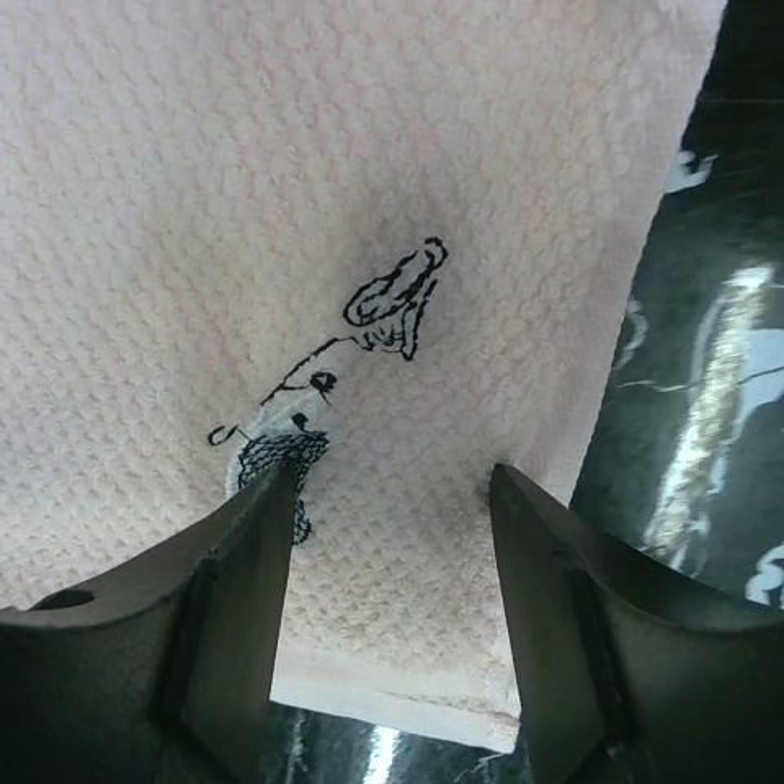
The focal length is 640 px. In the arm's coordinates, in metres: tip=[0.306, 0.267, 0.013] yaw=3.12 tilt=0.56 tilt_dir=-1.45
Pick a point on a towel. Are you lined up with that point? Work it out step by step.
Towel: pixel (193, 245)
Spot straight below the gripper: (391, 482)
Error right in the image ≈ -0.039 m
Error up in the image ≈ 0.054 m
Image right, in the arm's axes = (cos(yaw), sin(yaw)) = (cos(3.12), sin(3.12)) = (-1.000, 0.022)
Image up, in the arm's axes = (-sin(yaw), cos(yaw)) = (-0.022, -1.000)
Move = error right × image right + error up × image up = -0.039 × (-1.000, 0.022) + 0.054 × (-0.022, -1.000) = (0.038, -0.055) m
Target = tip + move = (0.306, 0.267) + (0.038, -0.055) = (0.344, 0.212) m
Length of the move = √(0.038² + (-0.055)²) = 0.067 m
Lined up (within 0.02 m)? 0.067 ≥ 0.02, so no
